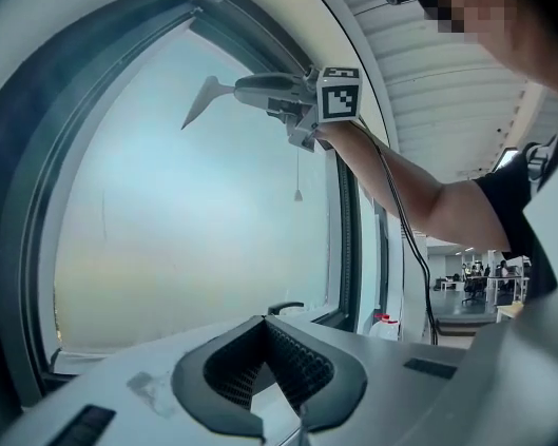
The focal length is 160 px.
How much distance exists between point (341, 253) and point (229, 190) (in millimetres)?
532

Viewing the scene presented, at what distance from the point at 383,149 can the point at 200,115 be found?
351mm

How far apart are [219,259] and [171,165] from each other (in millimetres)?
190

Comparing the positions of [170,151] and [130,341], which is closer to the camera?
[130,341]

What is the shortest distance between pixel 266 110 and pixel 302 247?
389 mm

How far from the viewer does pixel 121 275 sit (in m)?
0.15

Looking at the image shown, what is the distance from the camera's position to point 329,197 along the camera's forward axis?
735 mm

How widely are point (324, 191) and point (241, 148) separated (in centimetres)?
46.1

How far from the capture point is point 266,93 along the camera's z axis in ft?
0.68

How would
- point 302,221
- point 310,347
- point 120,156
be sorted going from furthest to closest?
1. point 302,221
2. point 120,156
3. point 310,347

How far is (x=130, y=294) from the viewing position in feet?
0.50

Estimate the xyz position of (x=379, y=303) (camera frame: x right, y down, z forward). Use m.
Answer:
(1.380, 1.041, 1.841)

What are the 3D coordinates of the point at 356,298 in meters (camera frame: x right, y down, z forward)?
(0.331, 0.311, 0.602)

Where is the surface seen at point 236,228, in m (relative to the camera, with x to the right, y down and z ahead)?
(-0.086, 0.010, 0.318)

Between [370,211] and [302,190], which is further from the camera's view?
[370,211]

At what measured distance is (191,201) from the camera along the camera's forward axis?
0.819 feet

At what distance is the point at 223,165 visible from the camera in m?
0.31

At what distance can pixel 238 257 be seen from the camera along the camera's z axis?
31.1 cm

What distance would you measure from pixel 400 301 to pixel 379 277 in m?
1.19

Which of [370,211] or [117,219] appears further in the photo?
[370,211]

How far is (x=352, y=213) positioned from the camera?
2.310 feet

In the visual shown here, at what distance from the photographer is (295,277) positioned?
17.96 inches

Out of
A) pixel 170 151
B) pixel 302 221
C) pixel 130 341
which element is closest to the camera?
pixel 130 341
